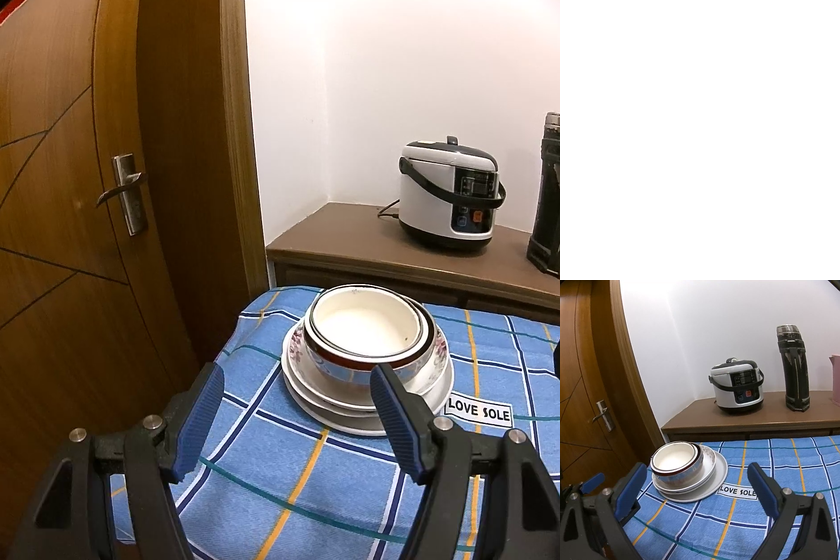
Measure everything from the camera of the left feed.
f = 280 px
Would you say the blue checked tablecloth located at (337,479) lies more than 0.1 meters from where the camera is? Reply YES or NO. YES
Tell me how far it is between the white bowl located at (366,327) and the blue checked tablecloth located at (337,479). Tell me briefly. Close to 0.14 meters.
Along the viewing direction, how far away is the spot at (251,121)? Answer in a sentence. The depth is 0.40 meters.
